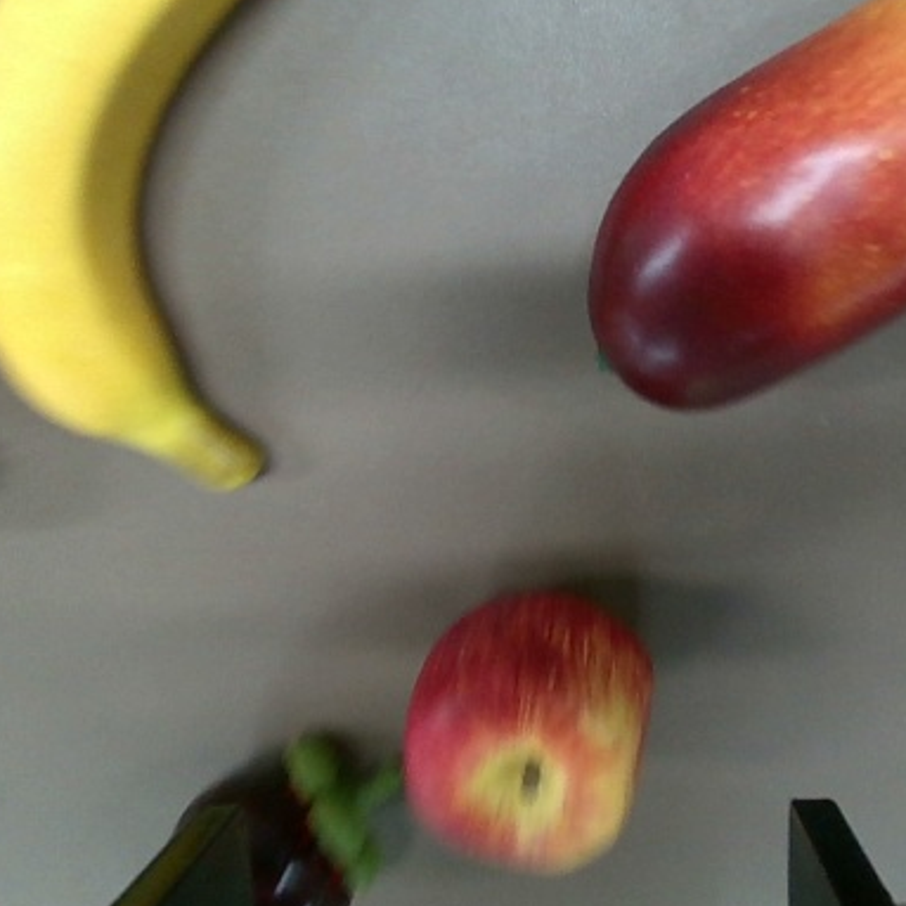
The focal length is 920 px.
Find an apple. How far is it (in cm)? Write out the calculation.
Location: (528, 727)
Edge pixels: (497, 862), (554, 591)
Apparent size = √((554 − 497)² + (862 − 591)²) = 277 px
Real size ≈ 7.5 cm
Distance = focal length × real size ÷ apparent size = 920 × 7.5 ÷ 277 = 24.9 cm
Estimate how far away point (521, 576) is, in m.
0.287
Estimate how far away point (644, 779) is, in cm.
31.4
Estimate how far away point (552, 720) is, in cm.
23.2
